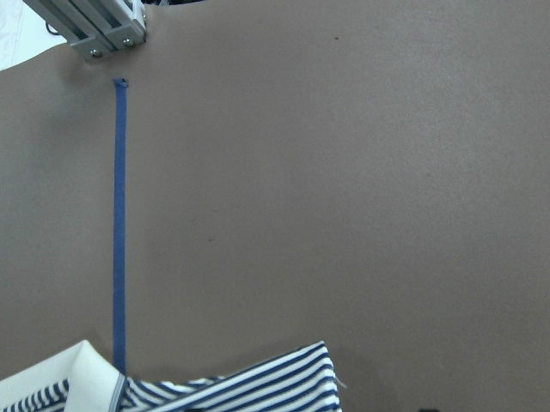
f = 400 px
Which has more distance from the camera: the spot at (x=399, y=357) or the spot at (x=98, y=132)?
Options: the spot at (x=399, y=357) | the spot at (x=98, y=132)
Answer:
the spot at (x=98, y=132)
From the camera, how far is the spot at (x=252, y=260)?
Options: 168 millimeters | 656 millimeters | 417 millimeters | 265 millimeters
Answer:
265 millimeters
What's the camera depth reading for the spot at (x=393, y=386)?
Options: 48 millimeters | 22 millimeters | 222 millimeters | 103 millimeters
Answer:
222 millimeters
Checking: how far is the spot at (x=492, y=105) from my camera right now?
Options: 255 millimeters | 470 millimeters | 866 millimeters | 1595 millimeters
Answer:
255 millimeters
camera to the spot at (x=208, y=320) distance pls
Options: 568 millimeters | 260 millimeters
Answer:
260 millimeters
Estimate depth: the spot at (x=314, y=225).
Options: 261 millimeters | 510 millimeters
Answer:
261 millimeters
